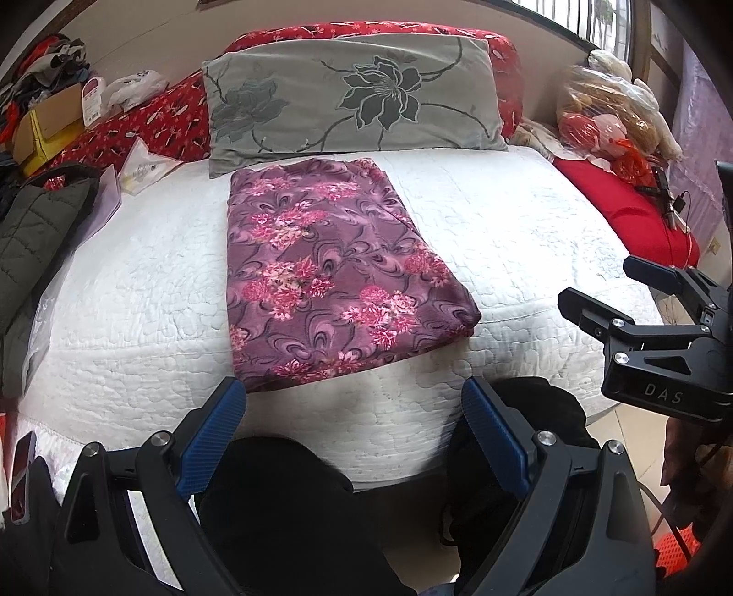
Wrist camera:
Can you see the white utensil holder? no
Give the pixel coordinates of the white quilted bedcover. (518, 239)
